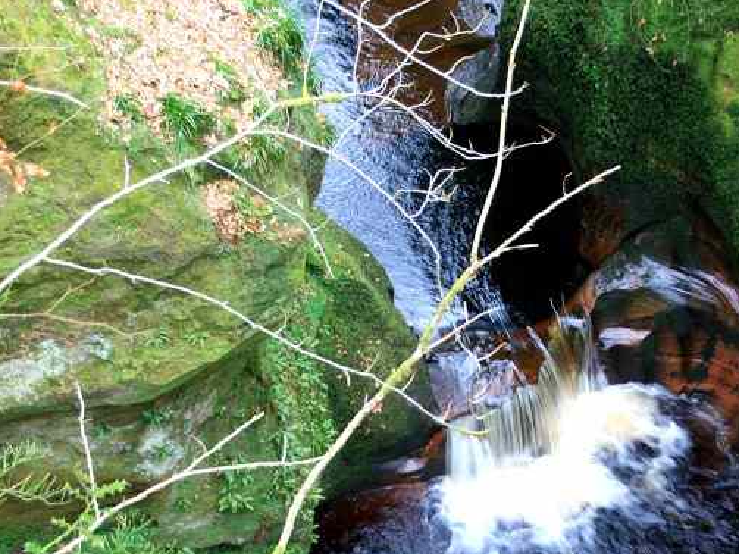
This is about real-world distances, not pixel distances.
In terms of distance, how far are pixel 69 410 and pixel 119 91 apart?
1.89 m

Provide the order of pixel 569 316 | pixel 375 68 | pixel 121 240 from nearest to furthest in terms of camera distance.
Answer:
pixel 121 240 → pixel 569 316 → pixel 375 68

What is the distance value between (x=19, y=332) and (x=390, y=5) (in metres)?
9.25

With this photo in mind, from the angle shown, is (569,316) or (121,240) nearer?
(121,240)

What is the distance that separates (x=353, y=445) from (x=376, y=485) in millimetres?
695

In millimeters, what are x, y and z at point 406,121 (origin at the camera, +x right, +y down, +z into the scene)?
(476, -2008, 10770)

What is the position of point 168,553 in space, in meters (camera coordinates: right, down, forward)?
(-1.31, 1.80, 5.52)

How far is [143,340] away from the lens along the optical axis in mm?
4898

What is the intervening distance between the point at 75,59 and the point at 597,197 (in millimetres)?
5943

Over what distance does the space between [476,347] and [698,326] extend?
2.13m

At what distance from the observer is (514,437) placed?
766 cm

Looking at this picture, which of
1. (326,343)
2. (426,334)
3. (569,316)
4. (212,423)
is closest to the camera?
(426,334)

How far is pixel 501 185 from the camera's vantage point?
10591 millimetres

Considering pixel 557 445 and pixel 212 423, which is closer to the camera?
pixel 212 423

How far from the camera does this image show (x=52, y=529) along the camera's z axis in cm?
520

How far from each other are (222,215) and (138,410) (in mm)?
1306

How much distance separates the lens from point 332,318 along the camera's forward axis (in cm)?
679

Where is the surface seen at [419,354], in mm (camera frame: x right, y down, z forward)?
(138, 214, 2307)

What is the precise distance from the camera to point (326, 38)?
38.3ft

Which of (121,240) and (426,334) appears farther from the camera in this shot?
(121,240)

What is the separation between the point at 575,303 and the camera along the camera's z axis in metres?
8.78

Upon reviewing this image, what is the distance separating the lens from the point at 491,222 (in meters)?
10.3

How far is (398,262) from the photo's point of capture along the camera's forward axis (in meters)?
9.34
